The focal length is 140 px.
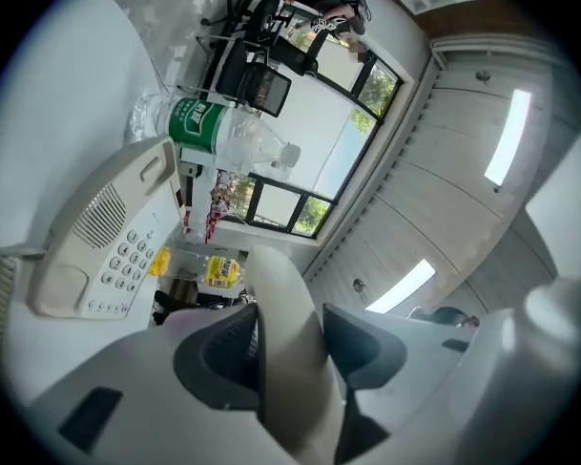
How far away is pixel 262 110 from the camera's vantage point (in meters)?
1.253

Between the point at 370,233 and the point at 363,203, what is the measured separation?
0.570 metres

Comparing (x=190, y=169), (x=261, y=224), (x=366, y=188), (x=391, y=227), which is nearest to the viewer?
(x=190, y=169)

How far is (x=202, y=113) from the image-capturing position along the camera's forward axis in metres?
0.119

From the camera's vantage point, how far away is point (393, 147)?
185.0cm

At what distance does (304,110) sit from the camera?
174.6 cm

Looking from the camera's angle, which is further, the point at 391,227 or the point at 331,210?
the point at 331,210

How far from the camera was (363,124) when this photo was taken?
197.6cm

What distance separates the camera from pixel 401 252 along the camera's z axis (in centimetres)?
173.8

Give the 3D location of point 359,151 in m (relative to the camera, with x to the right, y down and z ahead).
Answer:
(1.270, -1.499, 2.296)

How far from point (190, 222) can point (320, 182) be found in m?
2.206

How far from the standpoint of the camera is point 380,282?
76.41 inches

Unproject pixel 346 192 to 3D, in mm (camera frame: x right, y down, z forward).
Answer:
(1086, -774, 2610)

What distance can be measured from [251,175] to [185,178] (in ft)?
3.204

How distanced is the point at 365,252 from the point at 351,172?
4.943ft

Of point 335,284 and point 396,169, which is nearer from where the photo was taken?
point 396,169

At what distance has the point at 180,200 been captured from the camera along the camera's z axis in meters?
0.208
